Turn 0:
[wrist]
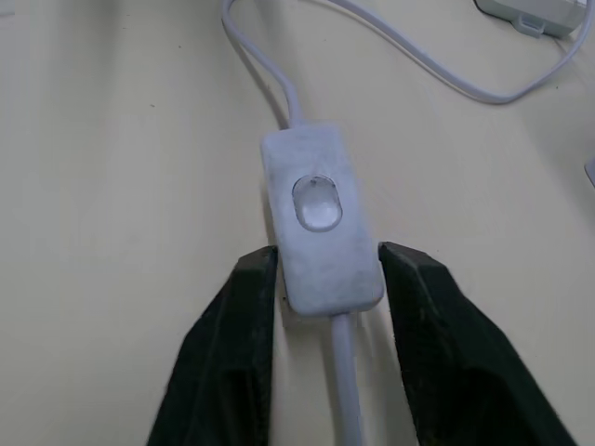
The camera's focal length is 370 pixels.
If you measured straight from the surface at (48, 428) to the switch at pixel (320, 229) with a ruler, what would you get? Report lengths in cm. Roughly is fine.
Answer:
8
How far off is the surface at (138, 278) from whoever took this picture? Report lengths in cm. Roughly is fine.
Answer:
11
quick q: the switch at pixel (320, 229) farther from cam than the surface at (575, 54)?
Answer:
No.
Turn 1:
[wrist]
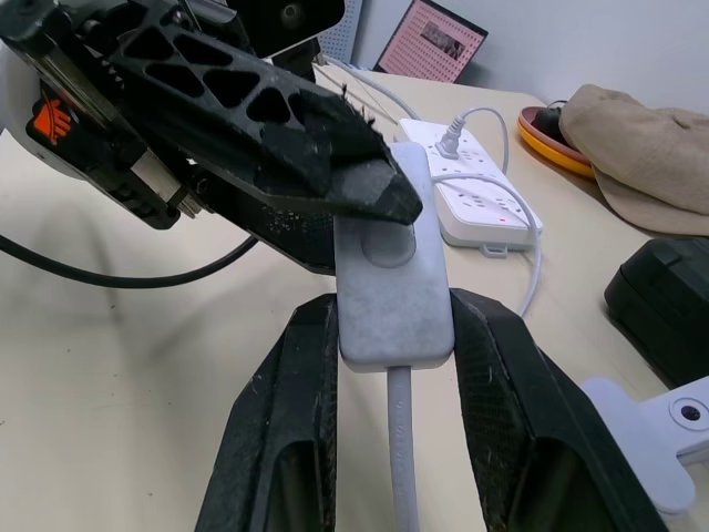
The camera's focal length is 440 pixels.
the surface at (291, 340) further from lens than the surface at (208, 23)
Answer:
No.
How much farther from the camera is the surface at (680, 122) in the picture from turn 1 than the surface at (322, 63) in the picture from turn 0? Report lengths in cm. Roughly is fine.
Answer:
31
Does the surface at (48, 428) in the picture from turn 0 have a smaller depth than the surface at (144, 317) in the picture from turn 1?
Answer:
Yes.
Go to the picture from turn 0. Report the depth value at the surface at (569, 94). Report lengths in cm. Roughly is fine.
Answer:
23
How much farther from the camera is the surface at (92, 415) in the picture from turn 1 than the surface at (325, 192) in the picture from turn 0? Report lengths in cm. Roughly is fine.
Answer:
9
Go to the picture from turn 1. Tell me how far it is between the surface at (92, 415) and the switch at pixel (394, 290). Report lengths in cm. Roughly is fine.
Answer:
17
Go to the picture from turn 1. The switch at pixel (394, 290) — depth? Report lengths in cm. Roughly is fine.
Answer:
9
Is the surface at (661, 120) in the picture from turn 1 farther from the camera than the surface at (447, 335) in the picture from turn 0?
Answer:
Yes.
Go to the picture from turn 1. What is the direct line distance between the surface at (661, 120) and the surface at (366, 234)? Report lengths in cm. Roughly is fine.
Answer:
53
